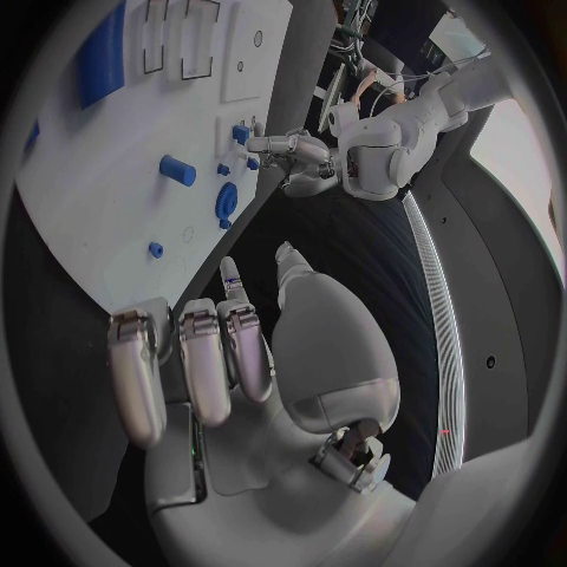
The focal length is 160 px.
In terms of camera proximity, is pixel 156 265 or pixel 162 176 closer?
pixel 162 176

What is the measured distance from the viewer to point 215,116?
0.152 m

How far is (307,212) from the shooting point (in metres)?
1.132

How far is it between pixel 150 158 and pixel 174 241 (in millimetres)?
108

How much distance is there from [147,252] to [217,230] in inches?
7.29

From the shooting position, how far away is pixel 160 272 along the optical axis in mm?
185

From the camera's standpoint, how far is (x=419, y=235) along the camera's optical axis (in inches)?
68.76

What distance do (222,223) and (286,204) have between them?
87.2cm

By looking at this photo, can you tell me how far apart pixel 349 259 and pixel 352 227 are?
1.141 ft

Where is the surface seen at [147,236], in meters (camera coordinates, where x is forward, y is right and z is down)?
(0.132, -0.141, -0.040)

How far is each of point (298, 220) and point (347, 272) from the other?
0.446 metres

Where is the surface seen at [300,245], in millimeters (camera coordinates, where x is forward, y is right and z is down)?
(973, 132, -193)

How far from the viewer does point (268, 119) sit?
29.0 cm

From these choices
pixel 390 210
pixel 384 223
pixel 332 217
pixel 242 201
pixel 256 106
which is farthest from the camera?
pixel 390 210

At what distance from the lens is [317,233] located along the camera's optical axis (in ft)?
3.509

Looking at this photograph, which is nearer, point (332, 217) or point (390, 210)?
point (332, 217)

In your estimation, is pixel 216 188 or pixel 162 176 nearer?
pixel 162 176

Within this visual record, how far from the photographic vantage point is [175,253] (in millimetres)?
206

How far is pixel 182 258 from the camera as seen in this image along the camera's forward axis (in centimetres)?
22.8

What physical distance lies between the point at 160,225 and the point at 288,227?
2.979ft

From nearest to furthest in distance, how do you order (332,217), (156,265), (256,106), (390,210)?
1. (156,265)
2. (256,106)
3. (332,217)
4. (390,210)

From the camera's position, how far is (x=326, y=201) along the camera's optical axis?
4.248ft

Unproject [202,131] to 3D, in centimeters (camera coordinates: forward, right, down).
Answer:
(14.8, -9.5, -15.1)
